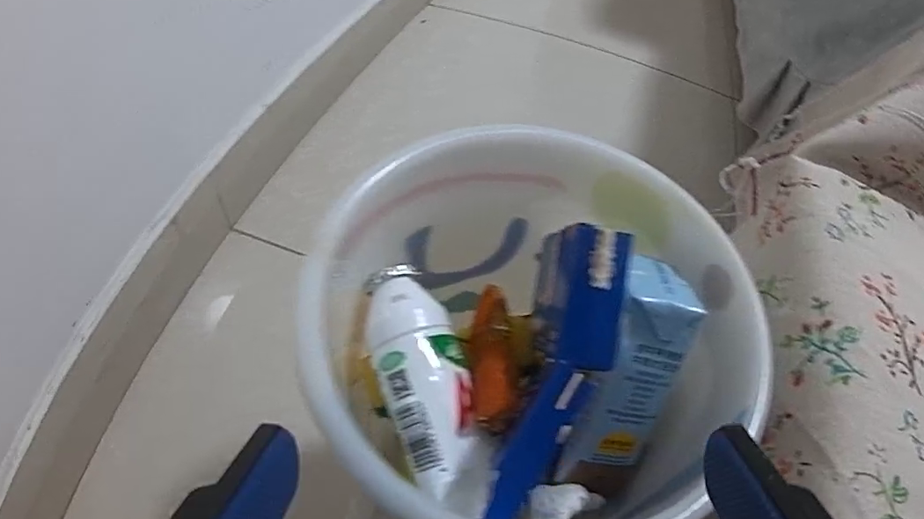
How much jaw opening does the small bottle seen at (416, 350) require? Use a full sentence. The true width of the small bottle seen at (416, 350) is 1.5 inches.
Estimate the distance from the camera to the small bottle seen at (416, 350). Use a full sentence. The small bottle seen at (416, 350) lies at roughly 8.7 inches from the camera.
